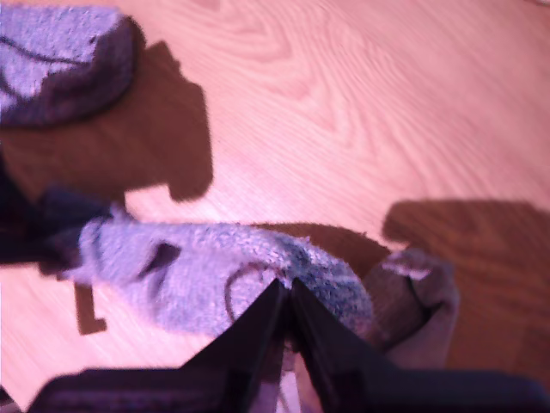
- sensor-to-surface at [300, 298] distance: 0.113 m
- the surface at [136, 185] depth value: 0.261 m
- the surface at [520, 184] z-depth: 0.242 m
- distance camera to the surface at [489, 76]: 0.251 m
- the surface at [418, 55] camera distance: 0.256 m
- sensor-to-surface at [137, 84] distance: 0.269 m
